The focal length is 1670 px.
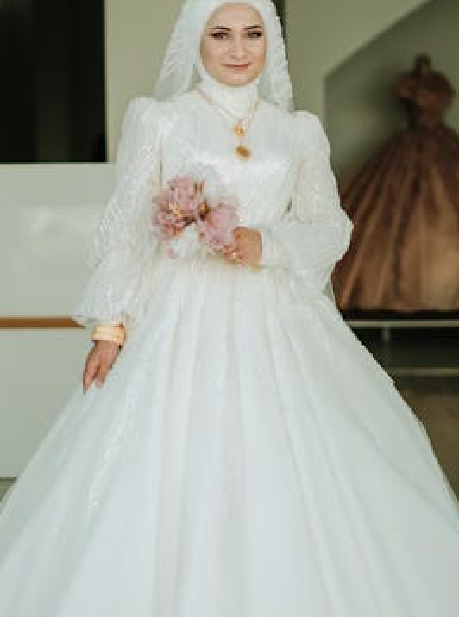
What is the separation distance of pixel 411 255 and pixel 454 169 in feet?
2.29

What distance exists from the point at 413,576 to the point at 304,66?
24.6ft

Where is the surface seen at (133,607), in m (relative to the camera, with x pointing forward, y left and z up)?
(3.09, 0.18, -0.56)

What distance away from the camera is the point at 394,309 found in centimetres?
1148

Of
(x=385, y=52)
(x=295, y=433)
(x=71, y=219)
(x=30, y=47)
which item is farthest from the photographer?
(x=30, y=47)

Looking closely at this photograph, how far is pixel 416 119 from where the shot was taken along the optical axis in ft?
38.9

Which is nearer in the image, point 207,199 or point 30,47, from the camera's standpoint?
point 207,199

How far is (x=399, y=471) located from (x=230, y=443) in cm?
38

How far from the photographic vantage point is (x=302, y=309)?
3585mm

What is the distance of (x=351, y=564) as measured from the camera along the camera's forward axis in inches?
126

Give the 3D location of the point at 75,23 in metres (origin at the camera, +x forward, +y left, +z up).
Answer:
(16.54, 1.53, 2.83)

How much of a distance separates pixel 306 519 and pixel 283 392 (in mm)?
293

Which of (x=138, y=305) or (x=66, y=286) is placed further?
(x=66, y=286)

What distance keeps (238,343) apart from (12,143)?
11.0 meters

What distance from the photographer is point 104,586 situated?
3.13 metres

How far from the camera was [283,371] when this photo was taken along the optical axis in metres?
3.41

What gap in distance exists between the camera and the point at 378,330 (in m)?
11.9

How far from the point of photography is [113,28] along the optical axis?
6873 millimetres

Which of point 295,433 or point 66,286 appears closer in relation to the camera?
point 295,433

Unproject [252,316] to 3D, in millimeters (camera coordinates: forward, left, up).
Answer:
(3488, -48, -16)

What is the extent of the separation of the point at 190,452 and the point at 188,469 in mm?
38

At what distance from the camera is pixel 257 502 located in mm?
3205

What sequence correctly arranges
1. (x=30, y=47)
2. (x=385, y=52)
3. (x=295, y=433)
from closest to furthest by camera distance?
(x=295, y=433) → (x=385, y=52) → (x=30, y=47)
